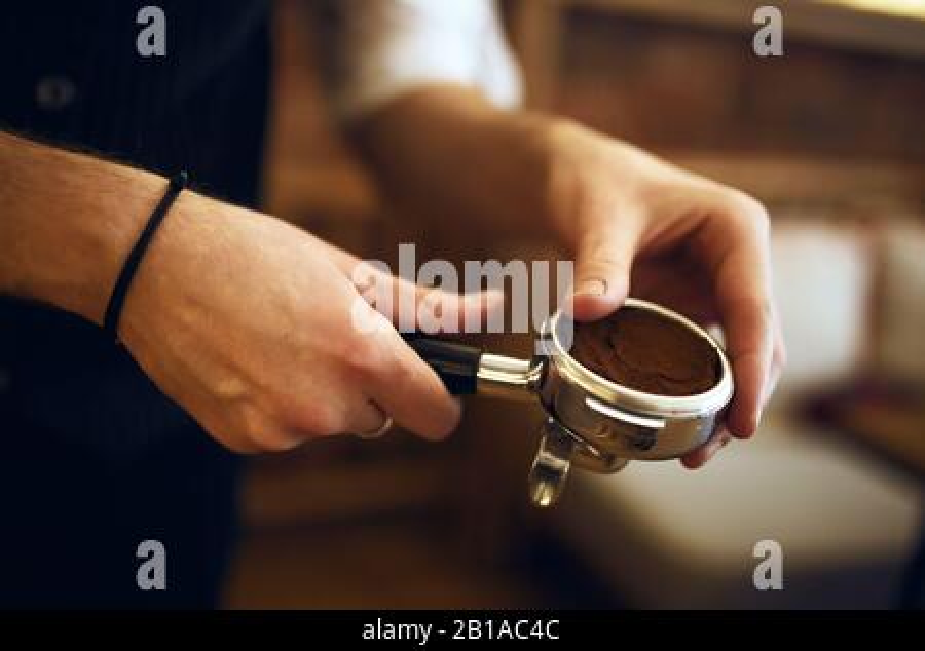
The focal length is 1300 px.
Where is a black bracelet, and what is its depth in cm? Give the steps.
Pixel: (138, 255)
Endpoints: (103, 329), (179, 173)
Size in the image = sqrt((179 - 103)**2 + (329 - 173)**2) = 174 px
Real size ~ 6.2 cm
Depth = focal length * real size / size in the image = 1300 * 6.2 / 174 = 46.3 cm
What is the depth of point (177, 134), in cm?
60.0
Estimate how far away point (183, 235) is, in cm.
46.4
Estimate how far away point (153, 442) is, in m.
0.64
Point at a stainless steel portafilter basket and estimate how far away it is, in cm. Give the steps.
Pixel: (584, 401)
Endpoints: (408, 339), (716, 426)
Size in the image = sqrt((716 - 408)**2 + (426 - 339)**2) = 320 px
Real size ~ 11.4 cm
Depth = focal length * real size / size in the image = 1300 * 11.4 / 320 = 46.3 cm
